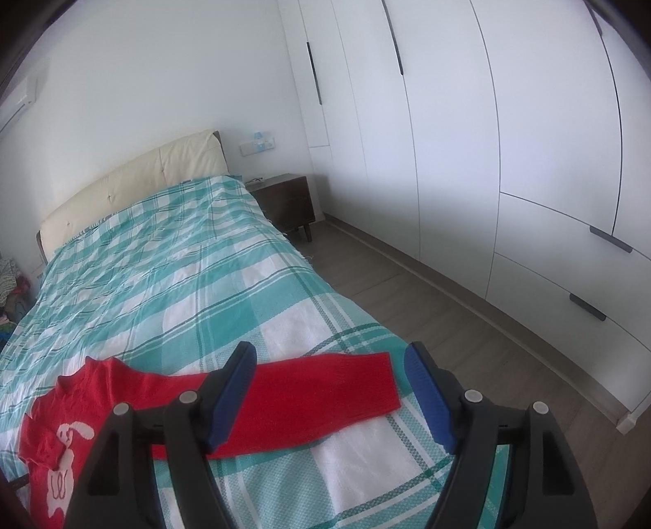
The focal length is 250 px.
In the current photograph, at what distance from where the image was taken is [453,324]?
90.9 cm

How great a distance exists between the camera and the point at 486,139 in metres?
0.601

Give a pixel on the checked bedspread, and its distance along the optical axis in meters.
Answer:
(170,277), 0.548 meters

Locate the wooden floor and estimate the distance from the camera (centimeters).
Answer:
[448,325], 90.7 centimeters

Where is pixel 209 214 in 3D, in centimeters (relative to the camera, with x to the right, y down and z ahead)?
(-50.3, -22.1, 100.5)

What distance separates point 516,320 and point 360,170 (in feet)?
3.584

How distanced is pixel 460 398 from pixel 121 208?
1822mm

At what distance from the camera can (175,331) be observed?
1.170 ft

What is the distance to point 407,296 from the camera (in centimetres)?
111.1

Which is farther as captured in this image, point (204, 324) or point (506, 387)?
point (506, 387)

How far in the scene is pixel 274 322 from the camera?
0.316 m

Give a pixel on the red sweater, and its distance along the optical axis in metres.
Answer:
(133, 392), 0.253 metres

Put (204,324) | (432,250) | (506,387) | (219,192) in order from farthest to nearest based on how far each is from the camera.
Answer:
(219,192), (432,250), (506,387), (204,324)

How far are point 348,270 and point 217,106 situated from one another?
1.497m

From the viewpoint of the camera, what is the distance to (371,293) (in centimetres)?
118.7

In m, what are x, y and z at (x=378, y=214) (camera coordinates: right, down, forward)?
(0.291, -0.276, 1.365)

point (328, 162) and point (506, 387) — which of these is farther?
point (328, 162)

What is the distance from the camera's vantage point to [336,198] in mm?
1774

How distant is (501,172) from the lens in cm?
60.3

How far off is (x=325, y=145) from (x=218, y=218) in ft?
3.292
